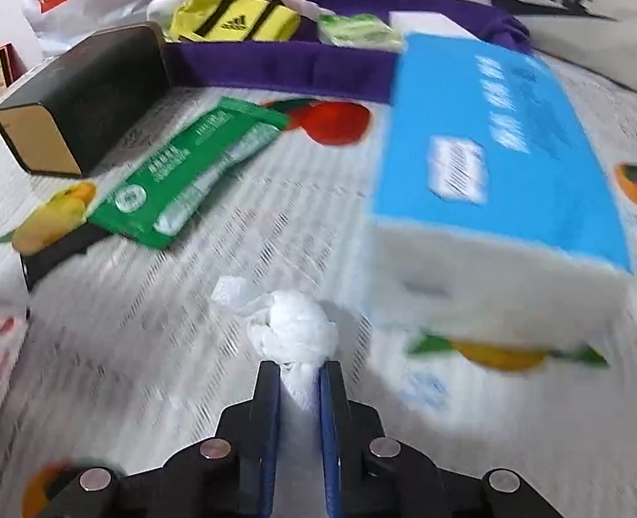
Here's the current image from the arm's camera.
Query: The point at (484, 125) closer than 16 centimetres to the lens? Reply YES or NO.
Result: YES
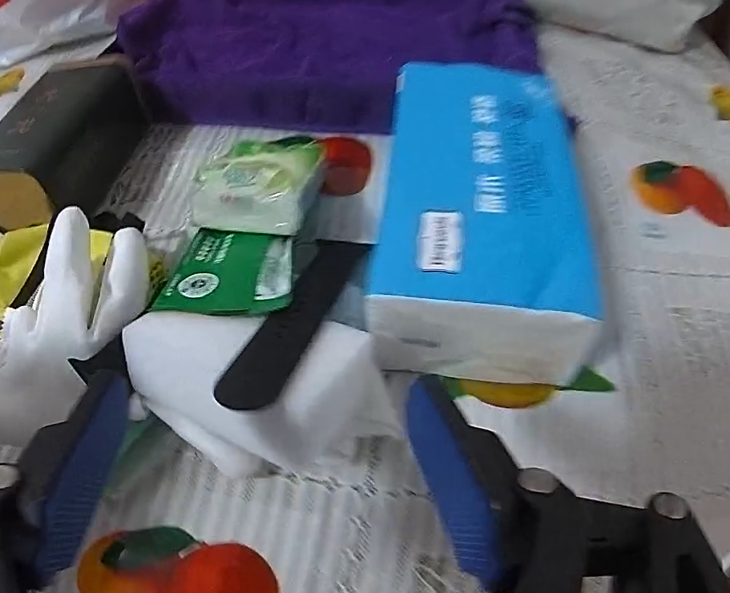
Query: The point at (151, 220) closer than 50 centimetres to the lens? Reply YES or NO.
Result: YES
